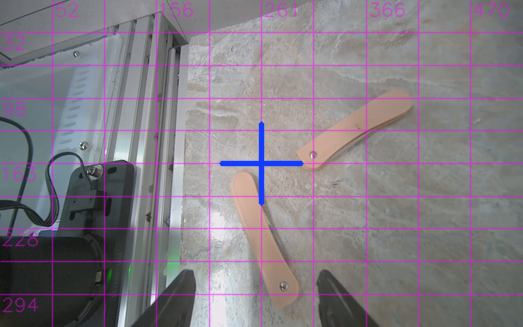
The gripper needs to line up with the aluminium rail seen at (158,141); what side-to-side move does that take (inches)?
4.4 inches to the left
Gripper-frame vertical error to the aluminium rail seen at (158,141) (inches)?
0.9 inches up
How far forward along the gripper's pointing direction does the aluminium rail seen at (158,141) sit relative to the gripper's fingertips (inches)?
about 5.5 inches
